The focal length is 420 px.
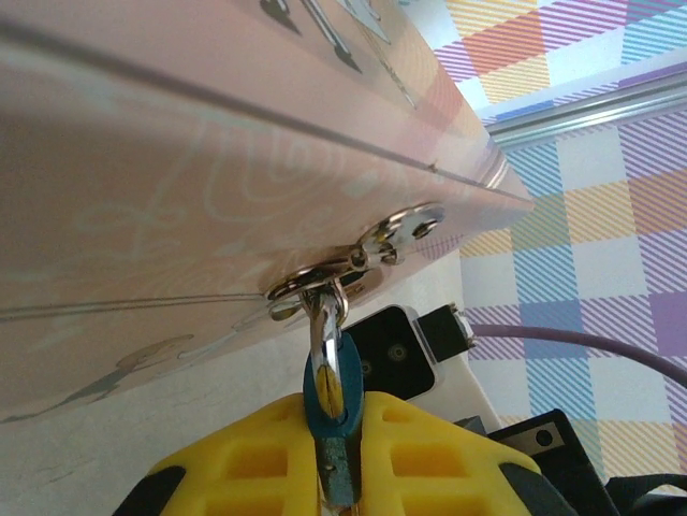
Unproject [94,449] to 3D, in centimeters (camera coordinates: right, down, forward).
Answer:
(-9.1, 7.2, 15.7)

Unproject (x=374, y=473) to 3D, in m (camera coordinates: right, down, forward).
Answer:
(0.005, 0.031, 0.061)

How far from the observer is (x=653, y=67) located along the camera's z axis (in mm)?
590

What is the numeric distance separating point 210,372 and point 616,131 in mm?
721

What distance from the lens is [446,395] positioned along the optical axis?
0.188 metres

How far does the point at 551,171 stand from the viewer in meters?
0.697

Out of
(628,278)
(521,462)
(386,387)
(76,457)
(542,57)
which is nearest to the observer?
(521,462)

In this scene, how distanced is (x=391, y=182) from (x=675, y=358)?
2.312 feet

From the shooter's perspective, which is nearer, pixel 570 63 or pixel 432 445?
pixel 432 445

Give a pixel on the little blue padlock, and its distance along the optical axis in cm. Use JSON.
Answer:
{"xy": [331, 413], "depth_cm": 7.4}

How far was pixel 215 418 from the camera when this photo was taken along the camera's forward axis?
0.208 metres

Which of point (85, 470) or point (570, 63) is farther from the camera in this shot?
point (570, 63)

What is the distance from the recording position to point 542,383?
65.1cm

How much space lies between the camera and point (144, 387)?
0.582 feet

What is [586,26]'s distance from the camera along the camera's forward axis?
0.508m

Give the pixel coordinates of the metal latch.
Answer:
[370, 252]

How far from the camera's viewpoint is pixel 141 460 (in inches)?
6.77

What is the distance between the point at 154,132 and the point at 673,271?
746 mm

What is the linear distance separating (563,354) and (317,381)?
2.229 ft
